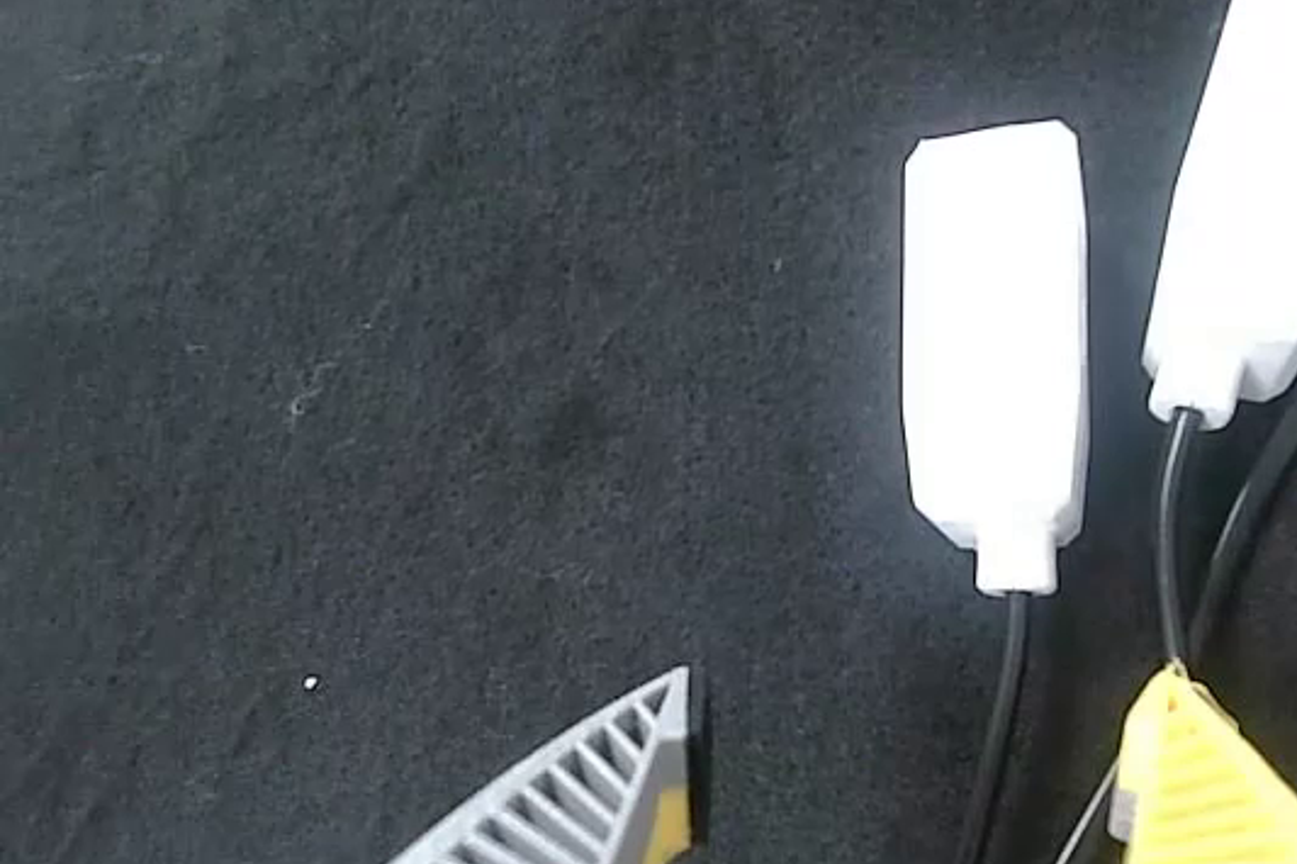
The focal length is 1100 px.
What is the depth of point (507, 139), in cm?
20.3
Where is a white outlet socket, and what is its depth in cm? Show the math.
Position in the image: (996, 346)
Edges: (991, 128), (998, 595)
Apparent span = √((998 - 991)² + (595 - 128)²) = 467 px
Physical span ≈ 5.8 cm
Depth = focal length · physical span / apparent span = 1100 · 5.8 / 467 = 13.7 cm
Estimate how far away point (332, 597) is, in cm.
19.0
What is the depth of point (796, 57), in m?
0.187
